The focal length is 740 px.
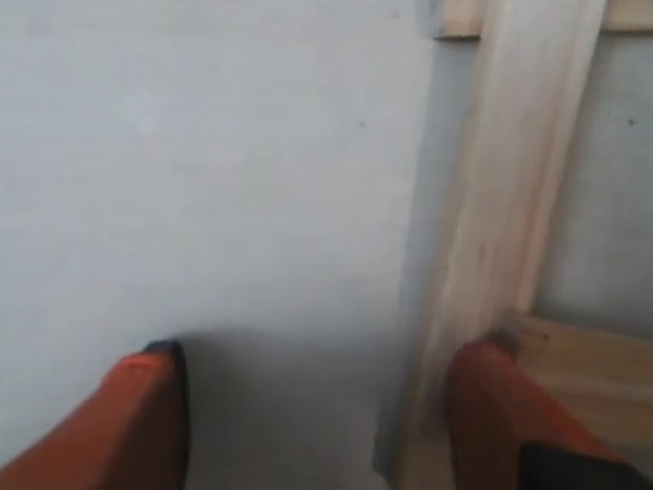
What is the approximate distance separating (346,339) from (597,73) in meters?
0.062

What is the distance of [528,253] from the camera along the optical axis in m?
0.118

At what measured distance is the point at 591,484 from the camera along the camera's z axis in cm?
8.0

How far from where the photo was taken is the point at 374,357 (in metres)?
0.125

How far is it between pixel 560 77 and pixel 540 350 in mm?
42

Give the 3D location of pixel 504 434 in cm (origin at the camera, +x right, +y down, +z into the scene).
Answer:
(2.2, 2.3, 9.5)

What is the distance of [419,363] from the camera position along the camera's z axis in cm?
12.1

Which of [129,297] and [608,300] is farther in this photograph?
[608,300]

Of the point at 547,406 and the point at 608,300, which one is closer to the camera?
the point at 547,406

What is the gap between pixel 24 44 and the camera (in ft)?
0.348

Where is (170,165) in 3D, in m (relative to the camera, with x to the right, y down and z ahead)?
(-0.024, -0.012, 0.112)

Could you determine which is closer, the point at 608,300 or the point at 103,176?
the point at 103,176

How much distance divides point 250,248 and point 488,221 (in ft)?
0.123

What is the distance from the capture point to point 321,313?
0.121m

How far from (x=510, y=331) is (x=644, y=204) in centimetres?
3.8

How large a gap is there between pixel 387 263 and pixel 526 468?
4.4 centimetres

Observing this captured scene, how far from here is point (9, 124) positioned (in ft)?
0.352

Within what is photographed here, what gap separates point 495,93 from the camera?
11.4 centimetres

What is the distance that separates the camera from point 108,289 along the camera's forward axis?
11.4cm

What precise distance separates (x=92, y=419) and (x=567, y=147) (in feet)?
0.259

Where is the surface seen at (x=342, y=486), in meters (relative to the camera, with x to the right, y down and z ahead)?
(0.003, 0.040, 0.128)
